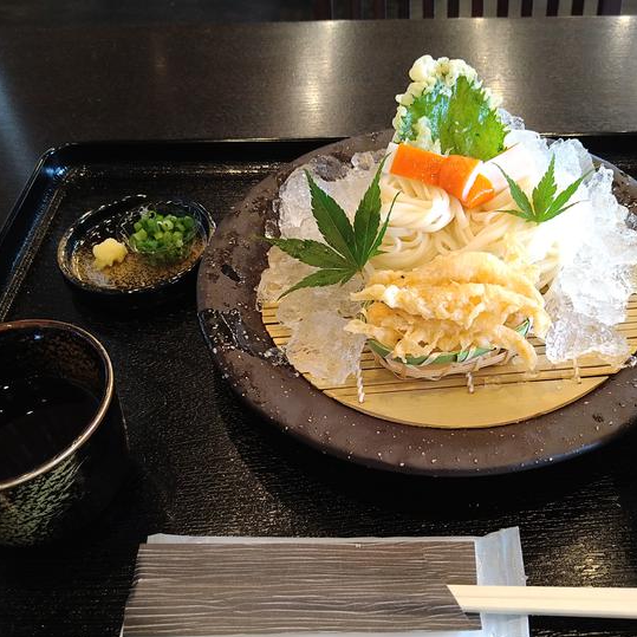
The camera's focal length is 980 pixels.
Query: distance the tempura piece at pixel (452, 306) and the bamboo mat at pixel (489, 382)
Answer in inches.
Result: About 2.0 inches.
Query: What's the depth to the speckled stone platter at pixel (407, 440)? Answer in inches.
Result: About 18.6 inches.
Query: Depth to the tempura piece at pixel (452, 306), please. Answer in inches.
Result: About 18.9 inches.
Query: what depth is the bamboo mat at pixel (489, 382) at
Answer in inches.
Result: About 20.0 inches.
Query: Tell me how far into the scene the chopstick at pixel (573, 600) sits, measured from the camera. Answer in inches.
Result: About 17.1 inches.
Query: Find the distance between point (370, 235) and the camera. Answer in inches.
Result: About 20.2 inches.
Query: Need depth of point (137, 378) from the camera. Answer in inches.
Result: About 21.6 inches.
